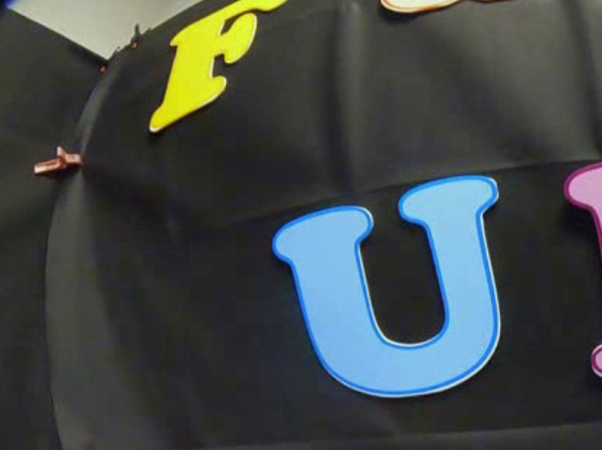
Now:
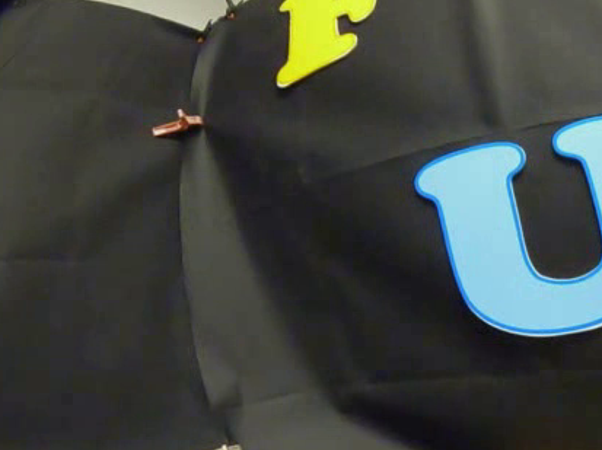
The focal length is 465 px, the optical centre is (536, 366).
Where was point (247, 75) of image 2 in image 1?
[127, 113]
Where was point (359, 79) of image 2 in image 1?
[222, 128]
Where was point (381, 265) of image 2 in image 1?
[224, 327]
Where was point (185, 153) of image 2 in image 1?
[60, 194]
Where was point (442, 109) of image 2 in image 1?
[297, 166]
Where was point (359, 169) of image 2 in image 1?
[220, 227]
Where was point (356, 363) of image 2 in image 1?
[204, 426]
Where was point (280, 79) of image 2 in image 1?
[152, 122]
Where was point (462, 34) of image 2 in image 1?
[325, 82]
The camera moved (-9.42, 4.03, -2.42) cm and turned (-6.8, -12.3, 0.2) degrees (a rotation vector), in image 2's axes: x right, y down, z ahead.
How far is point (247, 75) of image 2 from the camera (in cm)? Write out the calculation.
Same point in image 1: (127, 113)
Lens distortion: too large to triangulate
Estimated depth ~ 61.8 cm
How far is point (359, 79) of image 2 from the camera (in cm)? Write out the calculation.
Same point in image 1: (222, 128)
Lens distortion: too large to triangulate
Estimated depth ~ 60.7 cm
